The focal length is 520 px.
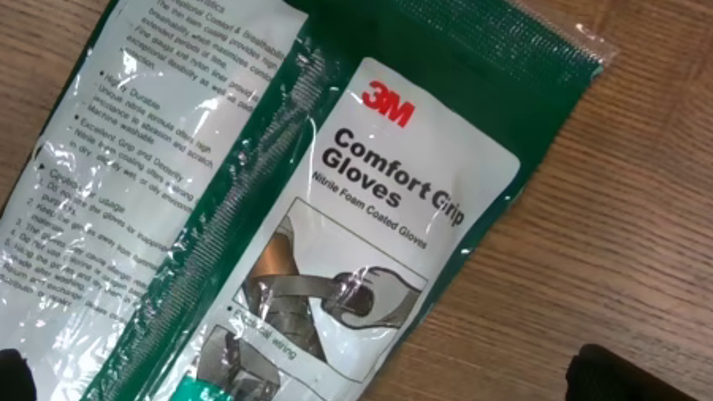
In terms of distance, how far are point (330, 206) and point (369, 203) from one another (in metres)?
0.01

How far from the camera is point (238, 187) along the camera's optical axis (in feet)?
0.50

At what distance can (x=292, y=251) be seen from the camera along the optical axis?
156mm

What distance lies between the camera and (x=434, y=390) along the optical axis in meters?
0.18

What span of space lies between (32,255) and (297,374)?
9.0 cm

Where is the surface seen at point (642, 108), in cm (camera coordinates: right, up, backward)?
(9.4, 3.1, -18.1)

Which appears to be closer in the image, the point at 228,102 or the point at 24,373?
the point at 24,373

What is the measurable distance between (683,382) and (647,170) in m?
0.08

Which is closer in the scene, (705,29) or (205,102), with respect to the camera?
(205,102)

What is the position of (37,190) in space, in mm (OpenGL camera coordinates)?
(-97, 3, -146)

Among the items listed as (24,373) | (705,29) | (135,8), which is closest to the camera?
(24,373)

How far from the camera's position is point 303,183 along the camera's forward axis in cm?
15.4

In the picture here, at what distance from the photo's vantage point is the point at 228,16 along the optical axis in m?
0.15

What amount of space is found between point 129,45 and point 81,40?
2.5 cm

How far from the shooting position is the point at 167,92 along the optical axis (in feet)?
0.49

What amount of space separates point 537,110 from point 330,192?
0.07m

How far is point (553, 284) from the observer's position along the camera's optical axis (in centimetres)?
18.4

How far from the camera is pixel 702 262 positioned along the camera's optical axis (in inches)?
7.47

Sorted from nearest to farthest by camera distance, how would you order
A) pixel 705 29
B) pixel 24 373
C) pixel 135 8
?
pixel 24 373 < pixel 135 8 < pixel 705 29

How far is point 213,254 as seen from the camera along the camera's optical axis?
154mm

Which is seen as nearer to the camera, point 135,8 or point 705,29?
point 135,8

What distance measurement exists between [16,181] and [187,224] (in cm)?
6.3

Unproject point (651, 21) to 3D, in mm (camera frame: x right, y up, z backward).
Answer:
(96, 59, -178)
